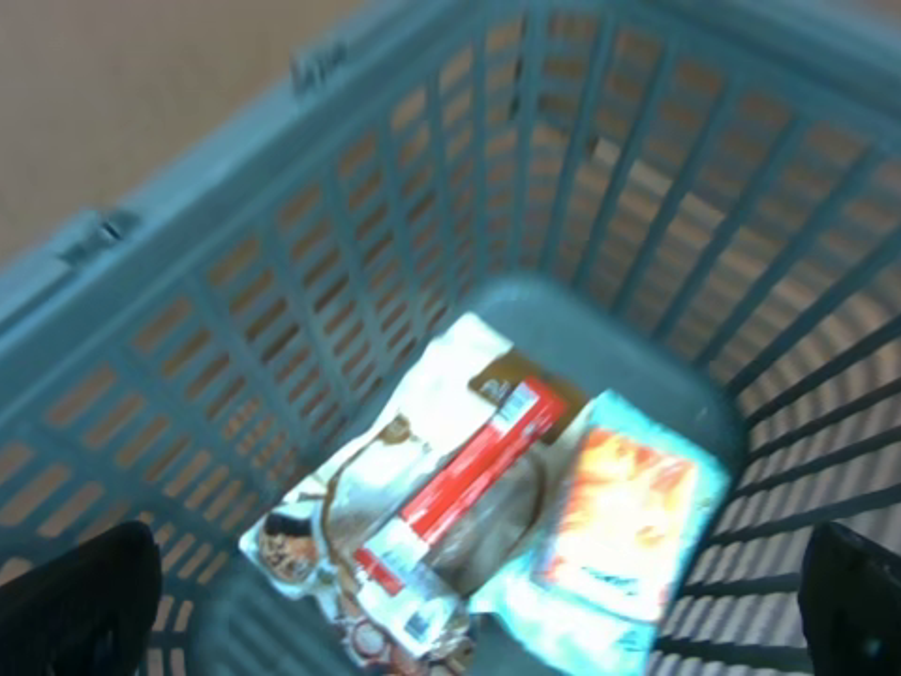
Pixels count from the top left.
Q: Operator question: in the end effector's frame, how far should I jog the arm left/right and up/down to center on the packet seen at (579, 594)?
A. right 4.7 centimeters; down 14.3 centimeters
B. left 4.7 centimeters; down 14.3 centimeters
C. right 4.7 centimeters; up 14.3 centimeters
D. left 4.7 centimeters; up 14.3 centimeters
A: A
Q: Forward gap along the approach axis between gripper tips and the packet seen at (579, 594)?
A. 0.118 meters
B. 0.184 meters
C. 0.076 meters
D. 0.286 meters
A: A
